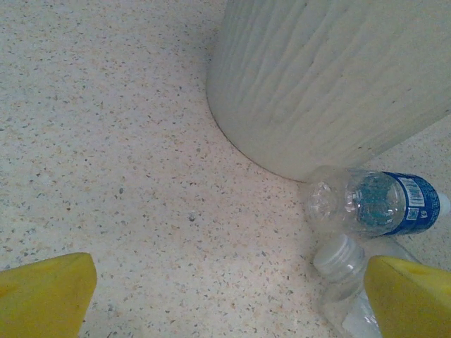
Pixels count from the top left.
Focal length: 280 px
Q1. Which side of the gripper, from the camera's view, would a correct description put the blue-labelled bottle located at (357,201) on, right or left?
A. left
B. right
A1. B. right

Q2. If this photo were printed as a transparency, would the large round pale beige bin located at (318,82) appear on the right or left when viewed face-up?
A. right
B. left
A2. A. right

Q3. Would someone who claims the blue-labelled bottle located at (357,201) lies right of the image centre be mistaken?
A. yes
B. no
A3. B. no

